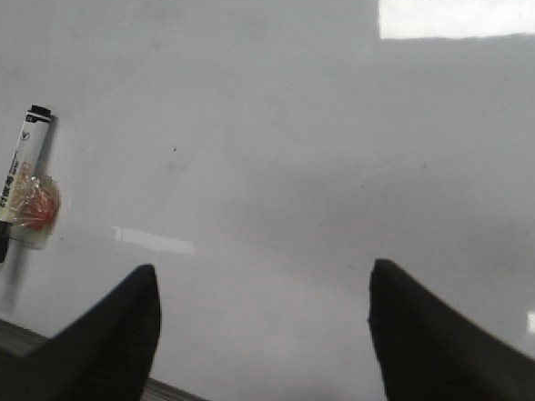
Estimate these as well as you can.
Distance from the fingertips to the whiteboard marker at <34, 128>: 267 millimetres.
